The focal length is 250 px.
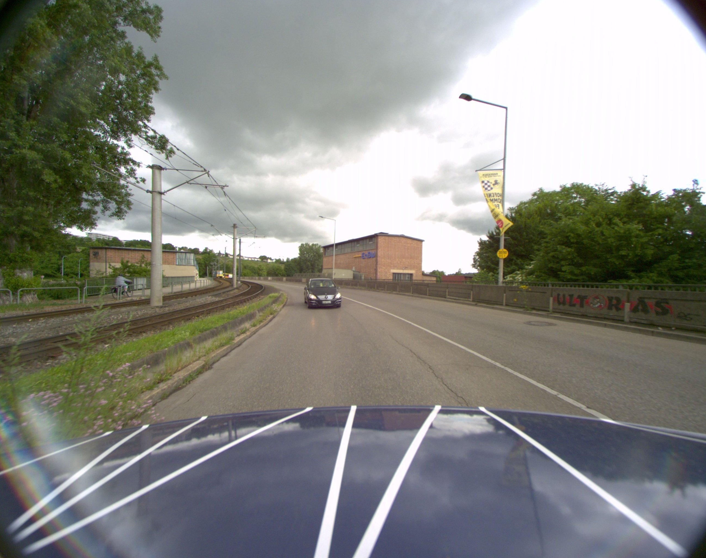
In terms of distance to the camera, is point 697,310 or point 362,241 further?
point 362,241

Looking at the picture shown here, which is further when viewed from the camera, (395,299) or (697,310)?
(395,299)

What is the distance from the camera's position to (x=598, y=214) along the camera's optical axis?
13.7 meters

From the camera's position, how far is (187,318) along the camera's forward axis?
1027 cm

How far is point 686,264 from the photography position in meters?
10.7

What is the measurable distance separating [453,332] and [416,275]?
4098 centimetres

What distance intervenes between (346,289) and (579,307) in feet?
76.3

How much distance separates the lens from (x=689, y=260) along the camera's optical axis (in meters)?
11.4

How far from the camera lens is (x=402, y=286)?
20.5 m

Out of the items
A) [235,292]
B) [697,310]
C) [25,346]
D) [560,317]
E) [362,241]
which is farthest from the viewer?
[362,241]

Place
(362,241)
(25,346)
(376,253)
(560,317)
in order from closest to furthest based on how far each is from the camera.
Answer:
(25,346) < (560,317) < (376,253) < (362,241)

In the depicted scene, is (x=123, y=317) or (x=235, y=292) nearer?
(x=123, y=317)

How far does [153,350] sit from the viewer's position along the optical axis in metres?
4.69

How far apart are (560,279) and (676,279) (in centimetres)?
429

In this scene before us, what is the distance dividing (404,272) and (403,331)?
39.1 metres

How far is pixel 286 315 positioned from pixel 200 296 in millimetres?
11224

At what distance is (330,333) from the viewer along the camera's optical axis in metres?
7.66

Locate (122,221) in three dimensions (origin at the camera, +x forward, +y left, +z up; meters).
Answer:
(16.70, 15.37, 3.82)

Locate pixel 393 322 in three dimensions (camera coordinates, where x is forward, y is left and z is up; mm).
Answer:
(9219, -1504, -1624)

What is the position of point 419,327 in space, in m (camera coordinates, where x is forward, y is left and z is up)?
(8.20, -2.20, -1.62)

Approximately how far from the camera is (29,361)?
16.7ft

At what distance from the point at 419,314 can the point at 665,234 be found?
38.9ft

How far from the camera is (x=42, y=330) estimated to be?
296 inches
